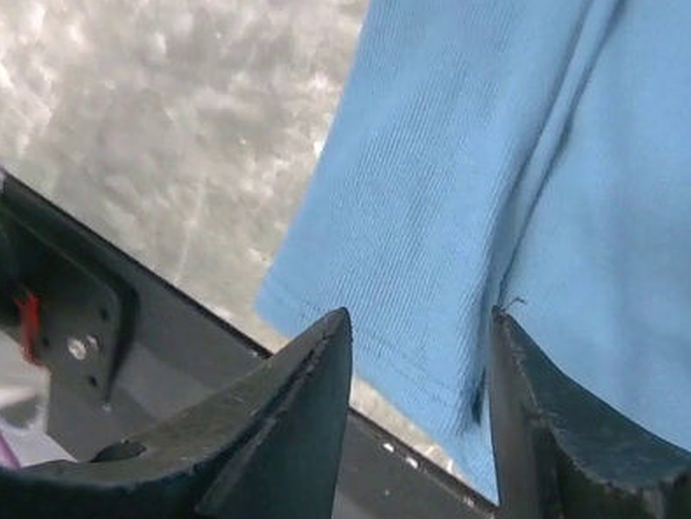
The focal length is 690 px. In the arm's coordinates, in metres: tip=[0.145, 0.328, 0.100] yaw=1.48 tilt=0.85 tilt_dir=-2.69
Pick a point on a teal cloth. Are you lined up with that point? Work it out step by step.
Teal cloth: at (667, 95)
Where the gripper would land if lowered vertically: (567, 262)
Offset right in the picture ≈ 0.029 m
Offset up in the picture ≈ 0.052 m
Picture right, in the arm's axes = (cos(yaw), sin(yaw)) = (cos(1.48), sin(1.48)) = (0.091, 0.996)
Picture up, in the arm's axes = (-sin(yaw), cos(yaw)) = (-0.996, 0.091)
Move = offset right · picture right + offset up · picture up = 0.029 · (0.091, 0.996) + 0.052 · (-0.996, 0.091) = (-0.049, 0.034) m
Goal = tip + move = (0.145, 0.328) + (-0.049, 0.034) = (0.096, 0.362) m
Length of the move = √((-0.049)² + 0.034²) = 0.060 m
Lined up (within 0.02 m)? 0.060 ≥ 0.02, so no
